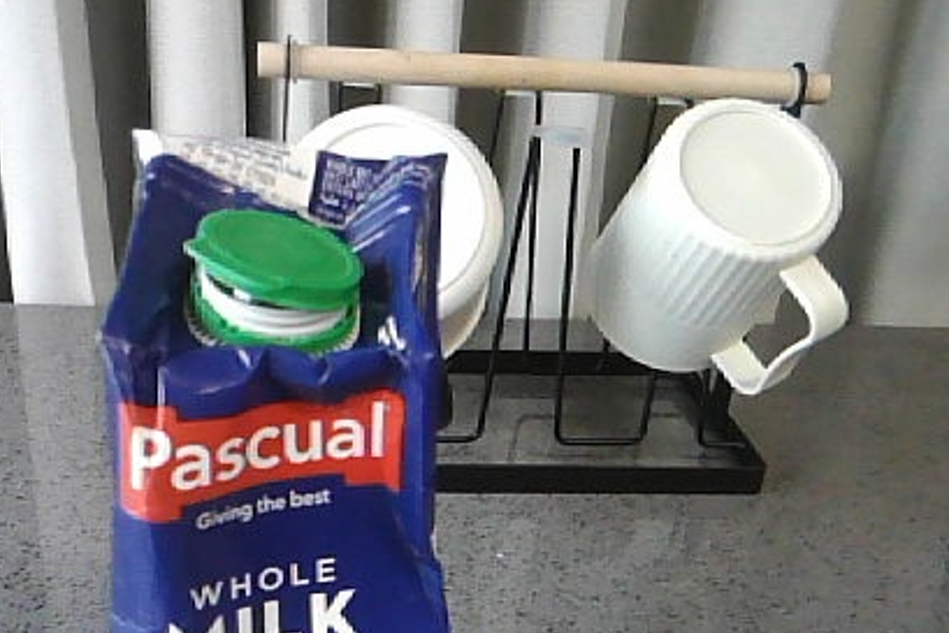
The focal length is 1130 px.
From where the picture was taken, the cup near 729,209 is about 434 mm away.
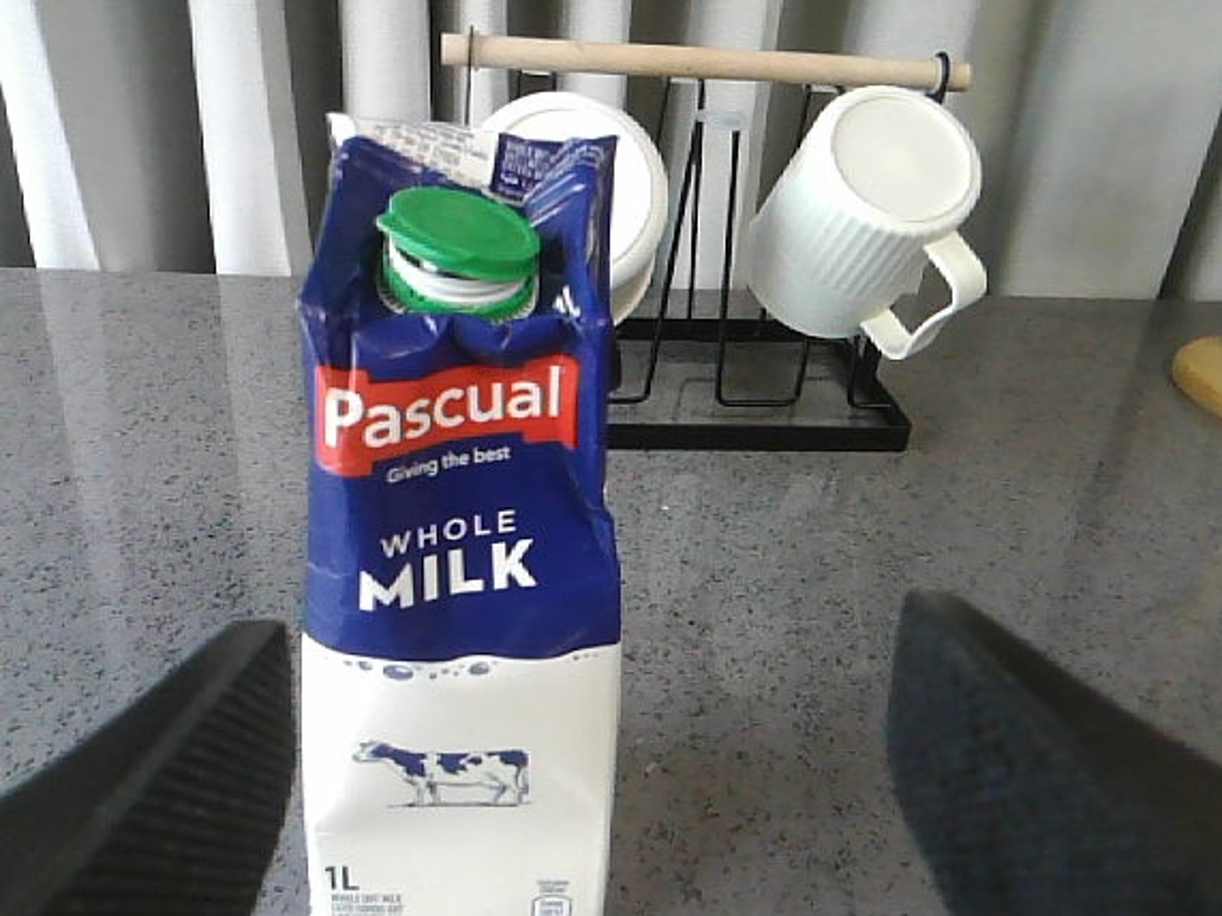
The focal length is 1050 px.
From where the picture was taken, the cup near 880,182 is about 433 mm away.
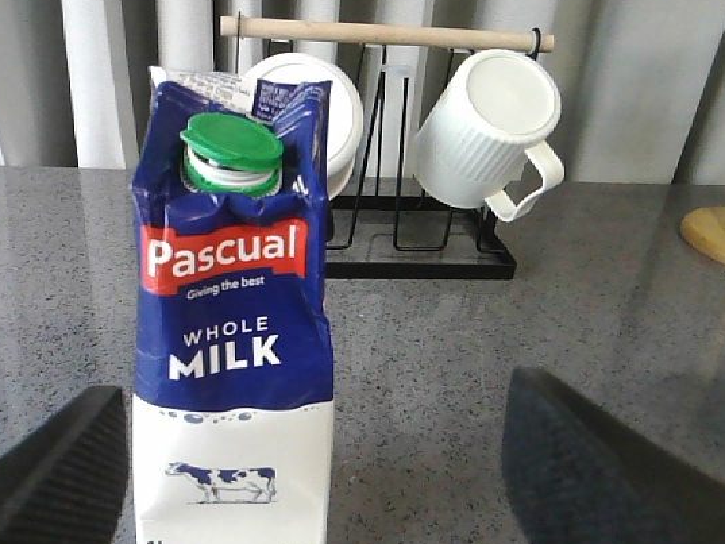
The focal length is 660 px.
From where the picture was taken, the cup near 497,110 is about 433 mm away.
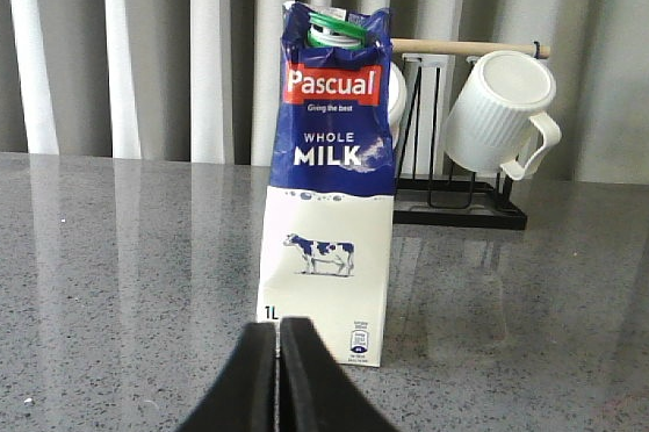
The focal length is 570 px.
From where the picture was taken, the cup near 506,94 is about 505 mm away.
